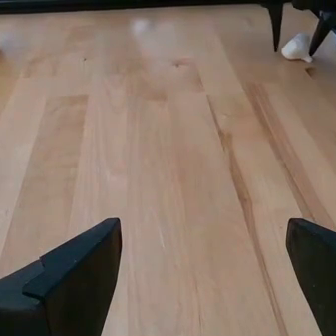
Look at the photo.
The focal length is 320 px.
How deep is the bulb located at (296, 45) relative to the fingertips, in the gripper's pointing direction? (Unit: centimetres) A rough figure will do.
37
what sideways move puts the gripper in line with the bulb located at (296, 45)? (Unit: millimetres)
right 151
